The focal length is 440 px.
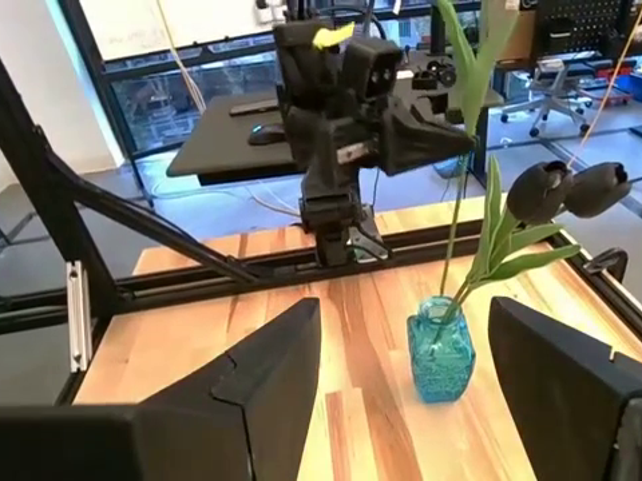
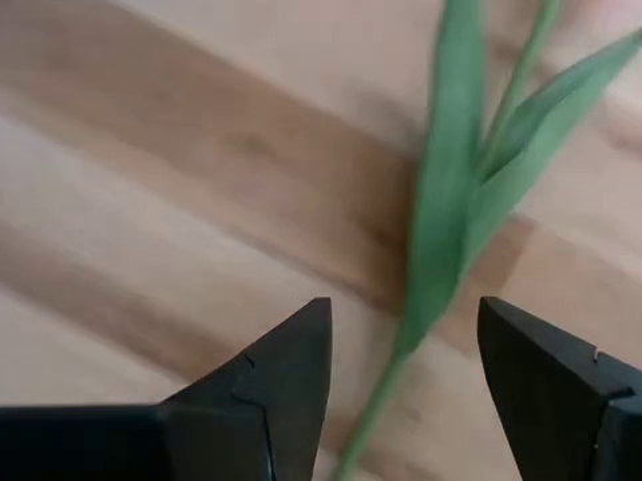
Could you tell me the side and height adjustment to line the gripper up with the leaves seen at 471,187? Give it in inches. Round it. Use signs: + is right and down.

+1, -1

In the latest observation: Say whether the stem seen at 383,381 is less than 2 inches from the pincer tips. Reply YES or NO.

YES

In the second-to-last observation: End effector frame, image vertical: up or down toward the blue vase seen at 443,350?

down

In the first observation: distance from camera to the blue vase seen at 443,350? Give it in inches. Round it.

18

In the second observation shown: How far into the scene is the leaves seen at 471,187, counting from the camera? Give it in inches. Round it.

5

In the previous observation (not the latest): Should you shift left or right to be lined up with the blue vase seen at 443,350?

right

